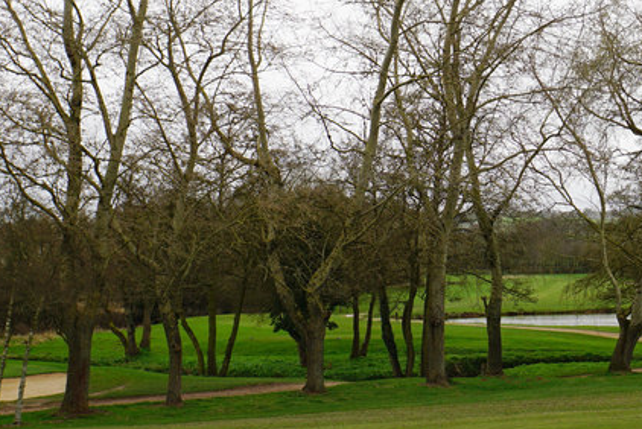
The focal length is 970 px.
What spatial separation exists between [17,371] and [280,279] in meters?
18.8

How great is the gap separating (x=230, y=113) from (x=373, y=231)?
6.30 metres

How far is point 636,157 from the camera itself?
1493 inches

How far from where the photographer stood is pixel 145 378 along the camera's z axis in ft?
135

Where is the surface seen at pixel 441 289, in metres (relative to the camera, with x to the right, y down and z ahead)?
(4.33, 2.69, 34.52)

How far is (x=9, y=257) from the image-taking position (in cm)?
2784

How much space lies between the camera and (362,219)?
105 ft

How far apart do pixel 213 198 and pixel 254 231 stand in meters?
1.71

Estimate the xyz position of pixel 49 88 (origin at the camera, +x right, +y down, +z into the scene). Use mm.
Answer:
(-7752, -3593, 28529)

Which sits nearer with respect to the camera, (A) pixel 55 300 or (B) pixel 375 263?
(A) pixel 55 300

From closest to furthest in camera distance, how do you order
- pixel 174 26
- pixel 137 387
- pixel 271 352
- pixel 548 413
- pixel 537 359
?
pixel 548 413, pixel 174 26, pixel 137 387, pixel 537 359, pixel 271 352

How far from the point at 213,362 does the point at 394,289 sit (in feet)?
43.8

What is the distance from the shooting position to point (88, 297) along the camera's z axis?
27.4 metres

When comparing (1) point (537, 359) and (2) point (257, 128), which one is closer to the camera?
(2) point (257, 128)

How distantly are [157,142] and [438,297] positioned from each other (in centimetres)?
1110

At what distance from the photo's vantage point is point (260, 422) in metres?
25.0

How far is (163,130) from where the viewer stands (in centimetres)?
3080

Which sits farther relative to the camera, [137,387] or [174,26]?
[137,387]

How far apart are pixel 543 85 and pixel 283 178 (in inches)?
378

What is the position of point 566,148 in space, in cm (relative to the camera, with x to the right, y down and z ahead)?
(909, -244, 3554)

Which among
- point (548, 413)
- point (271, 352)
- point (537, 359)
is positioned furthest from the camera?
point (271, 352)

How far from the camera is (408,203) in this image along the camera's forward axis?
36062 millimetres

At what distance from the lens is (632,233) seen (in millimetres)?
40355
